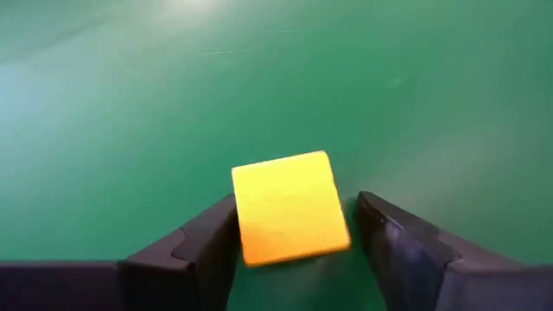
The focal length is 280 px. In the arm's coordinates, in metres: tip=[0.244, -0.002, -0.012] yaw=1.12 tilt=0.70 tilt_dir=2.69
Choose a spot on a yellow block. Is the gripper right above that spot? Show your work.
Yellow block: at (289, 207)
Where the gripper would land: (304, 206)
Offset right in the picture ≈ -0.007 m
Offset up in the picture ≈ -0.006 m
Picture right, in the arm's axes = (cos(yaw), sin(yaw)) = (cos(1.12), sin(1.12)) = (0.436, 0.900)
Picture up, in the arm's axes = (-sin(yaw), cos(yaw)) = (-0.900, 0.436)
Move = offset right × picture right + offset up × picture up = -0.007 × (0.436, 0.900) + (-0.006) × (-0.900, 0.436) = (0.002, -0.009) m
New position = tip + move = (0.244, -0.002) + (0.002, -0.009) = (0.246, -0.011) m
Length of the move = √(0.002² + (-0.009)²) = 0.009 m
Lined up (within 0.02 m)? 0.009 < 0.02, so yes
